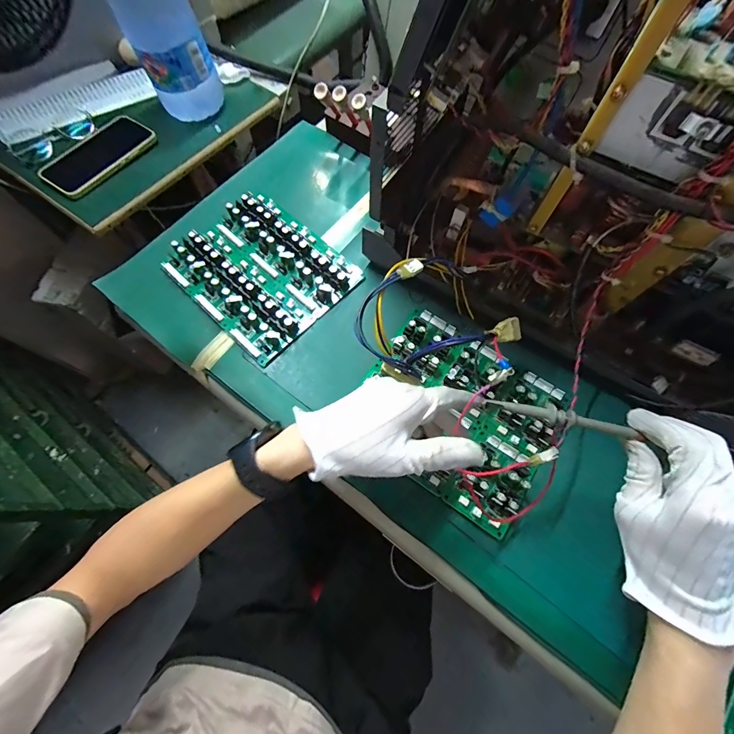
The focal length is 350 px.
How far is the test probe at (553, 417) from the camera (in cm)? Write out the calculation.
Edge pixels: (488, 400), (639, 439)
Actual size: about 12.5 cm
Size in the image = sqrt((639 - 488)^2 + (439 - 400)^2) = 156 px
Depth = focal length * actual size / size in the image = 350 * 12.5 / 156 = 28.0 cm
